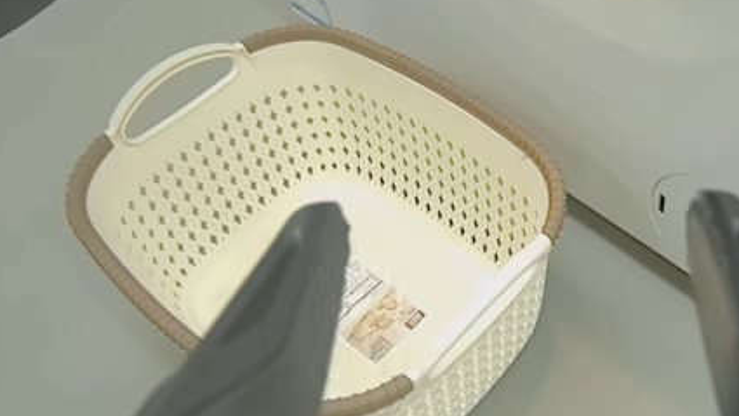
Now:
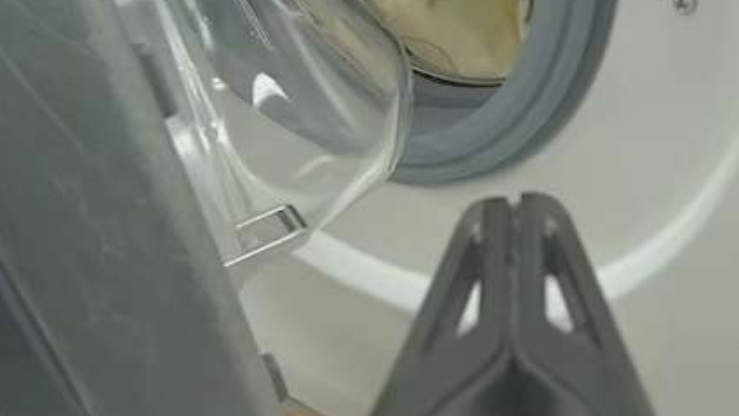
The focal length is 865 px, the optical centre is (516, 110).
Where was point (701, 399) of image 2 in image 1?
out of view
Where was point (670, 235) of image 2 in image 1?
out of view
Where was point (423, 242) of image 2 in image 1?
out of view
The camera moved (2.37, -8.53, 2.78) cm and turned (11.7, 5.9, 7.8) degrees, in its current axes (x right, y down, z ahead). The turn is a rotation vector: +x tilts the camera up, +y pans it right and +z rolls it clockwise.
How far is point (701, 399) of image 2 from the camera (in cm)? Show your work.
Match in image 1: out of view, so can't triangulate
Depth: about 39.2 cm
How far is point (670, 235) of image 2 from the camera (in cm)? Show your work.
Match in image 1: out of view, so can't triangulate
Depth: about 36.0 cm
